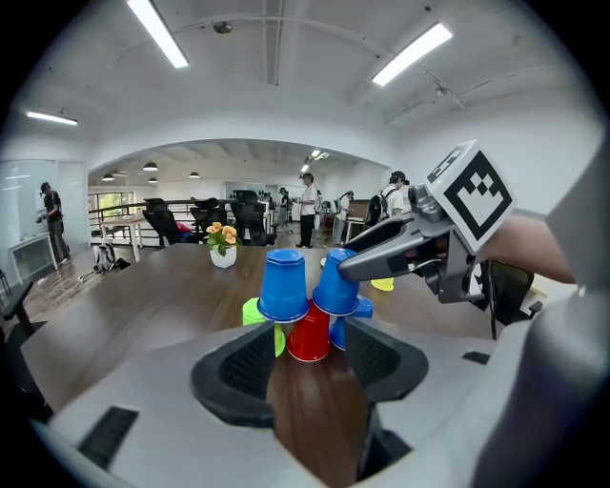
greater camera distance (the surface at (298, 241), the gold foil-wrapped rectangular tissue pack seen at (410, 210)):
not in this picture
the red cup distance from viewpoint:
18 cm
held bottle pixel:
held bottle not found
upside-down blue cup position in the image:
(285, 283)
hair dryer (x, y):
can't see any hair dryer
